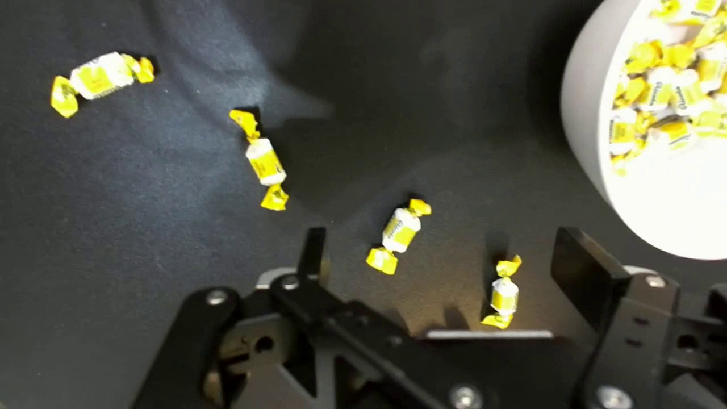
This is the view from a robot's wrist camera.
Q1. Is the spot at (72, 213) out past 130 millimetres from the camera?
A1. yes

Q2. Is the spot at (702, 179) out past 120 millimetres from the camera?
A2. yes

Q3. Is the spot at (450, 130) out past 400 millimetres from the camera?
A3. no

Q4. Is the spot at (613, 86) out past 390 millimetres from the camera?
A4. no

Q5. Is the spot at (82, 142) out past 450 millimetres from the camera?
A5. no

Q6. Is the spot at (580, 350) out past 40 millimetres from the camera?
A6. yes

